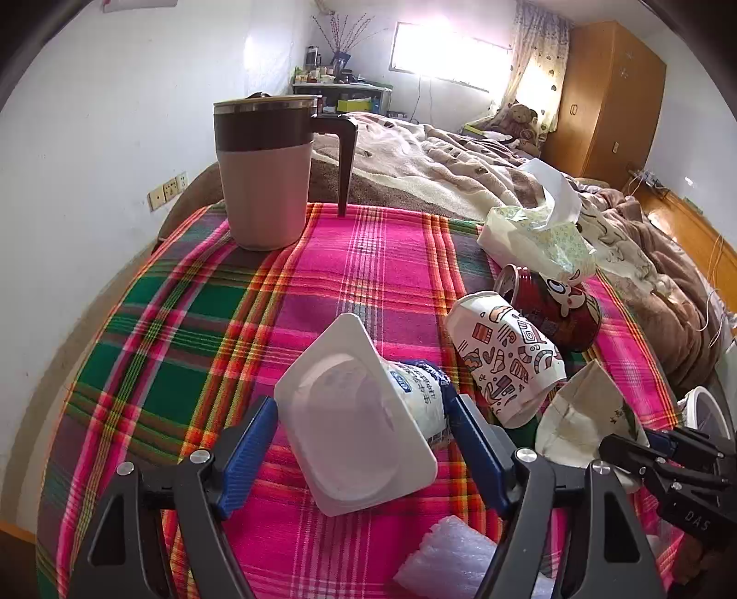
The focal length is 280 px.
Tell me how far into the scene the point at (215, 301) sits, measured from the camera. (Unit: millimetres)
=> 182
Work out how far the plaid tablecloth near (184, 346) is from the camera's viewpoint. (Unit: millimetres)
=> 155
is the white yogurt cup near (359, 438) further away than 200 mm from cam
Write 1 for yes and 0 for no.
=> 0
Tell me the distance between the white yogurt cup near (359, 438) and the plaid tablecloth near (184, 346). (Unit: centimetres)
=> 13.1
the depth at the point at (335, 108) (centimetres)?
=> 171.7
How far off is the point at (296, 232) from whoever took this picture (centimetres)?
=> 23.6
